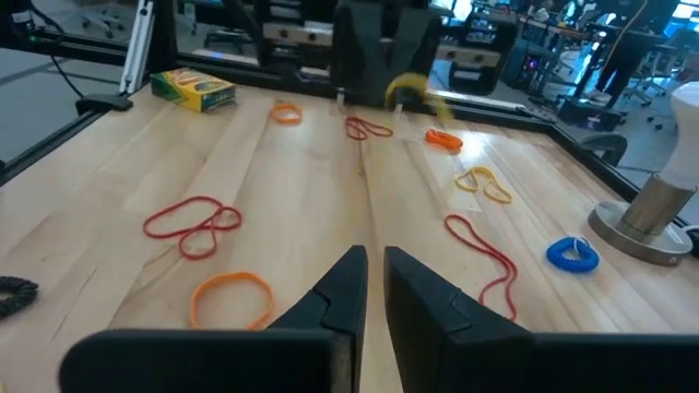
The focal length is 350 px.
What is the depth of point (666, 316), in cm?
31.6
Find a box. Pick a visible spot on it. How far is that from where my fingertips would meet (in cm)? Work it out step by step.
Where the fingertips would meet: at (380, 258), depth ≈ 10.9 cm
Box: at (200, 92), depth ≈ 49.2 cm
Ahead = object depth - fingertip depth = 49.2 - 10.9 = 38.3 cm
Right of the fingertips ≈ -21.4 cm
Down from the fingertips ≈ -16.7 cm
Total distance = sqrt(ahead^2 + right^2 + down^2) = sqrt(38.3^2 + (-21.4)^2 + (-16.7)^2) = 46.9 cm
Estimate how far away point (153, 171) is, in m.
0.36
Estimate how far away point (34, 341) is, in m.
0.20
